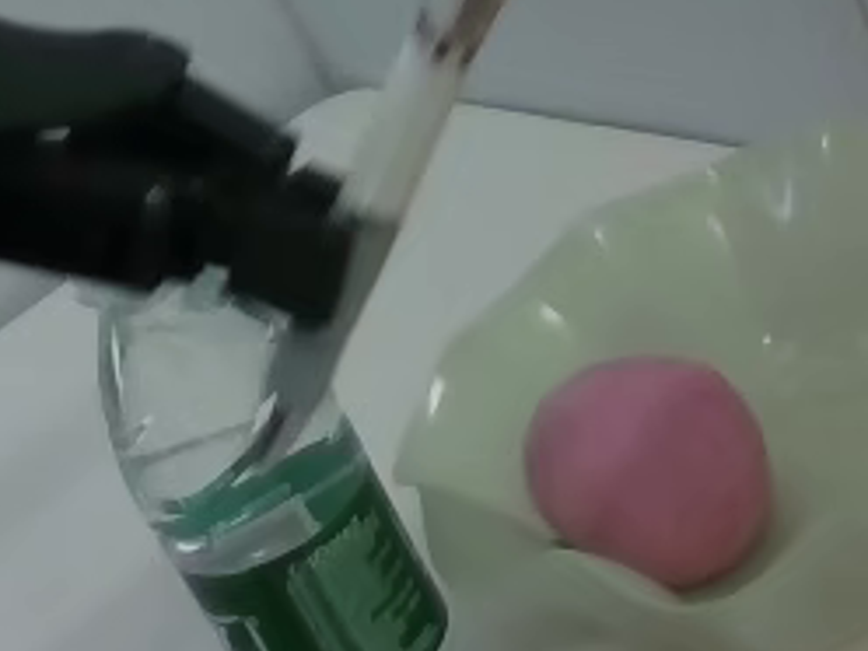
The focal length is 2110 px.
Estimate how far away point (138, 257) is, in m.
0.412
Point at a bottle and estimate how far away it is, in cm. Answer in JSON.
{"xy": [306, 575], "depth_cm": 54.1}
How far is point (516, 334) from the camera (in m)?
0.653
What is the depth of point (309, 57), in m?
1.051
